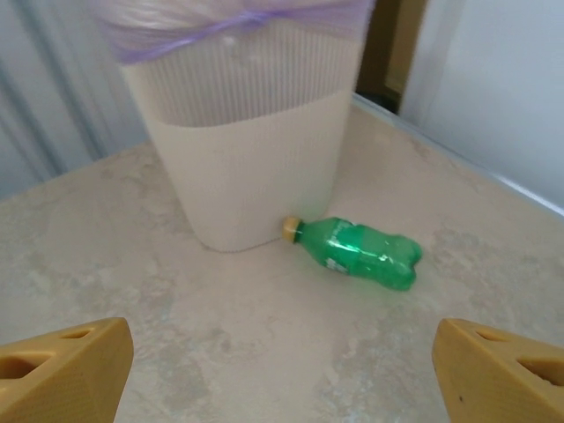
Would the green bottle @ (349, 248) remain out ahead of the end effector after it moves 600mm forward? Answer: no
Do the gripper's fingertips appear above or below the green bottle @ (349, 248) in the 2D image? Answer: below
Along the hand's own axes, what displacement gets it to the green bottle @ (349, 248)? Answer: 7.4cm to the right, 14.1cm down, 25.8cm forward
